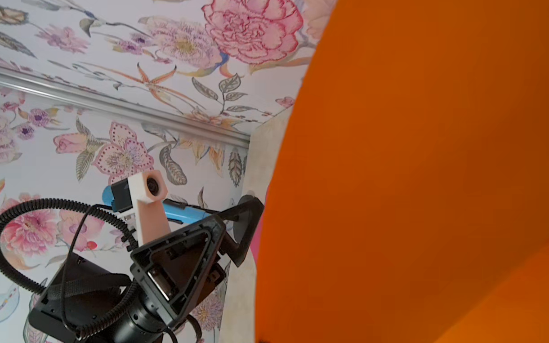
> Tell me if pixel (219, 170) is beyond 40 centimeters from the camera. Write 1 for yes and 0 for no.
1
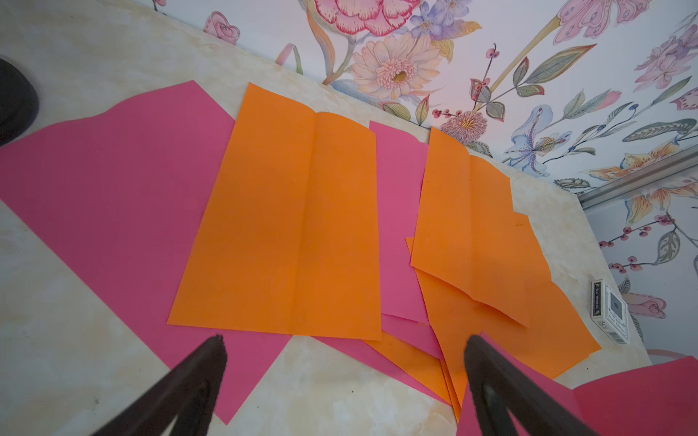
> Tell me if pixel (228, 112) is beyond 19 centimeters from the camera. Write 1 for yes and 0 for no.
1
